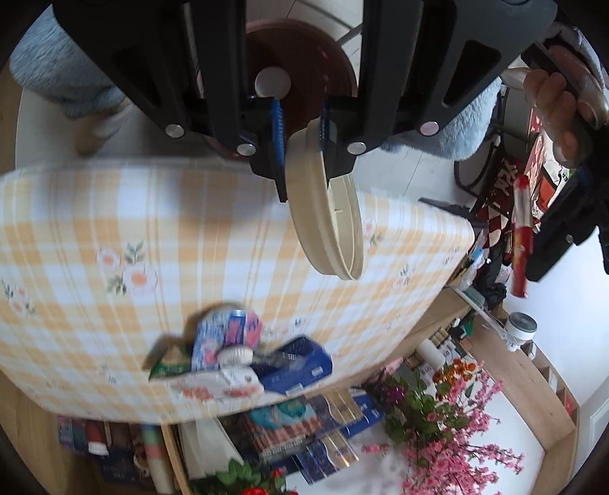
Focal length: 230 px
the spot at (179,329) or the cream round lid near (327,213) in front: the cream round lid near (327,213)
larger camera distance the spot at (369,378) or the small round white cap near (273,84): the spot at (369,378)
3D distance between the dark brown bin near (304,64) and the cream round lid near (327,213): 46 cm
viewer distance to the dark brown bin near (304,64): 37 cm
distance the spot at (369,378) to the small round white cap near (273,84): 124 cm
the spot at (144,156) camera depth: 16 cm
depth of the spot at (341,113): 6 cm
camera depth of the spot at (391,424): 89 cm
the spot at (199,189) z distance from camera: 18 cm
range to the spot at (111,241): 16 cm
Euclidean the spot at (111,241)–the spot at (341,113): 21 cm
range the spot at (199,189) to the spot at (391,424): 129 cm
